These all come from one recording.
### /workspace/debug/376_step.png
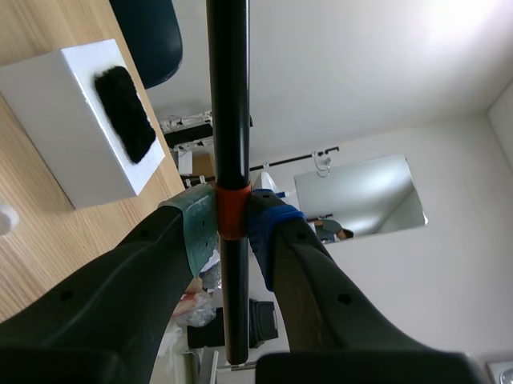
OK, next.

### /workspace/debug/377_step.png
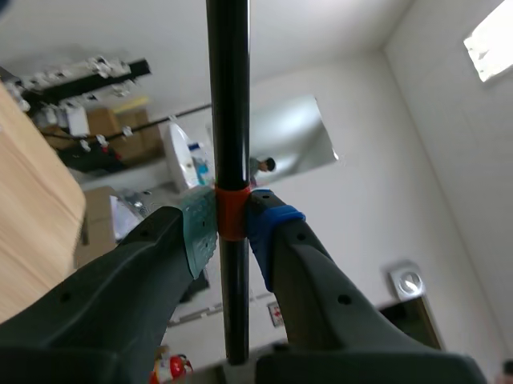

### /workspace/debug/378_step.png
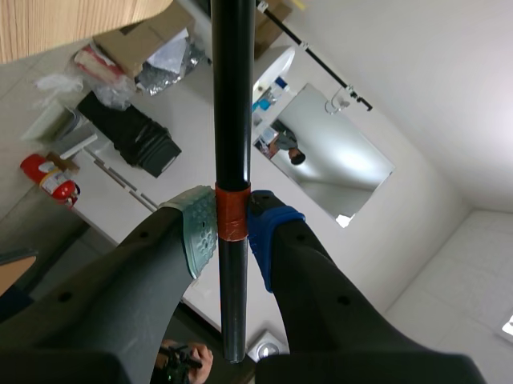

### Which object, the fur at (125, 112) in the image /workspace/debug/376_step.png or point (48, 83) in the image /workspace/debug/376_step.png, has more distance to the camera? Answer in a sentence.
The fur at (125, 112) in the image /workspace/debug/376_step.png, it's more distant.

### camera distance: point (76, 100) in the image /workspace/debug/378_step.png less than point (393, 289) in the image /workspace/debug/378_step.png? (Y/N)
Y.

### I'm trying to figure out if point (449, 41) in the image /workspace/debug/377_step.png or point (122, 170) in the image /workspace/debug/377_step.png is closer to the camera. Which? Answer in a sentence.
Point (449, 41) in the image /workspace/debug/377_step.png is closer to the camera.

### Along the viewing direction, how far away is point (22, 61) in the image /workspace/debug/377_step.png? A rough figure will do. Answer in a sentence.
Point (22, 61) in the image /workspace/debug/377_step.png sits about 155 cm away.

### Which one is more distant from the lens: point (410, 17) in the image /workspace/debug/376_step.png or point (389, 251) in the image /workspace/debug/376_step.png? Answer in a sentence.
Point (389, 251) in the image /workspace/debug/376_step.png is more distant.

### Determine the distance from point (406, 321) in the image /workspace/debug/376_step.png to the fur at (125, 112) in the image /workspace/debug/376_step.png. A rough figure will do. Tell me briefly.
About 239 cm, straight-line.

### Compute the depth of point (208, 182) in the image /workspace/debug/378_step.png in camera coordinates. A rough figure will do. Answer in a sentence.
I'd estimate 221 cm.

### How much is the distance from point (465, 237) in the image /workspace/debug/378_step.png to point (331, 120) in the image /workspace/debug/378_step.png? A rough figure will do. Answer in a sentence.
It comes to 130 cm.

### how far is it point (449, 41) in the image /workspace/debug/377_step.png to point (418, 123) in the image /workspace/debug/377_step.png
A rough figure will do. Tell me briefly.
Approximately 72 cm.

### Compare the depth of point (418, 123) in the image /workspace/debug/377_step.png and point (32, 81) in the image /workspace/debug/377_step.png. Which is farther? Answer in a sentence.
It's point (418, 123) in the image /workspace/debug/377_step.png.

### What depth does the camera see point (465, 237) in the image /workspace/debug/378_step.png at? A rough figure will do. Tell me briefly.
Depth: 227 cm.

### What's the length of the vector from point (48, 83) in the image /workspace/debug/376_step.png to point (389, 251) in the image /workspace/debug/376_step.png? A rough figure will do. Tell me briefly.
Roughly 242 cm in a straight line.

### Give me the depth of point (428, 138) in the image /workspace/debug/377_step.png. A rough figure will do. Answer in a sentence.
I'd estimate 244 cm.

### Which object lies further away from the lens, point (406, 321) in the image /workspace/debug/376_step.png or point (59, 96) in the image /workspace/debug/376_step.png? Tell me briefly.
Point (406, 321) in the image /workspace/debug/376_step.png.

